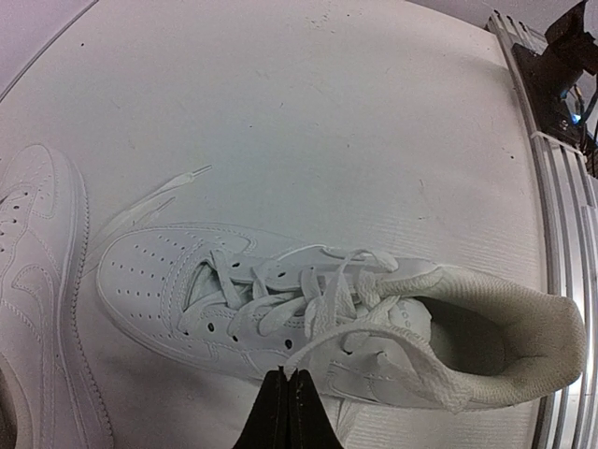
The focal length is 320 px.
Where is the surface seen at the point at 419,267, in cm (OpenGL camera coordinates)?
(5.2, -2.0, -12.1)

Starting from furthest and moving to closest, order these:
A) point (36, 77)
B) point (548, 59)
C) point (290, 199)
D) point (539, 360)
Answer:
point (36, 77), point (548, 59), point (290, 199), point (539, 360)

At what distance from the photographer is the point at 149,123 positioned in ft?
0.93

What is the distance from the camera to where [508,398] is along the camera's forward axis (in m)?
0.11

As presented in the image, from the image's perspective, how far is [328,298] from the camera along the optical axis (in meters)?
0.12

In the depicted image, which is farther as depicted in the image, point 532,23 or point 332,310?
point 532,23

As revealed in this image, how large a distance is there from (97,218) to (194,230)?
122 mm

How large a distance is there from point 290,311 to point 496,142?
312 mm

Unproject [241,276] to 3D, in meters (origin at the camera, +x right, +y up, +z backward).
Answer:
(-0.024, -0.027, -0.148)

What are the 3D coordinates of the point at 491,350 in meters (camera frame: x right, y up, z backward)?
(0.132, -0.087, -0.169)

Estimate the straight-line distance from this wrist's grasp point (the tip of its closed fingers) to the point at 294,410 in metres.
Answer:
0.02

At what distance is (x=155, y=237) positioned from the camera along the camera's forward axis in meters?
0.18

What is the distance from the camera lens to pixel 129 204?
0.25 m

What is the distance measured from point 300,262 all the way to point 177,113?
0.22m

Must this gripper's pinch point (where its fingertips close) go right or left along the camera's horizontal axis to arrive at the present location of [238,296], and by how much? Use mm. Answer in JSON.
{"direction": "left", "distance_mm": 24}

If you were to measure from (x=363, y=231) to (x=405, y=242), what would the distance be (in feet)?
0.12

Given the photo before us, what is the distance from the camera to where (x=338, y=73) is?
12.75 inches

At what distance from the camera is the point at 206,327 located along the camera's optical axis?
14.0cm

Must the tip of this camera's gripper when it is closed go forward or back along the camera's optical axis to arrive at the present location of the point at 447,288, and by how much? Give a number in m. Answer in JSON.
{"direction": "forward", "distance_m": 0.044}

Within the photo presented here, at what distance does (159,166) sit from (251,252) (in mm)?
149

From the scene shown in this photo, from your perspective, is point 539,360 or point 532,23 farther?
point 532,23

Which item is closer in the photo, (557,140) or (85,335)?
(85,335)

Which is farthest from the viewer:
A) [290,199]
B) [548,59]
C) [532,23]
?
[532,23]

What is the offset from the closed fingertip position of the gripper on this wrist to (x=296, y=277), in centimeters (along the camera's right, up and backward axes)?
(0.2, 2.6, -4.7)

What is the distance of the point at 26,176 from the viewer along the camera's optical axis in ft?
0.61

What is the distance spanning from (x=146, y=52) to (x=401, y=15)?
14.62 inches

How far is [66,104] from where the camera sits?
298 millimetres
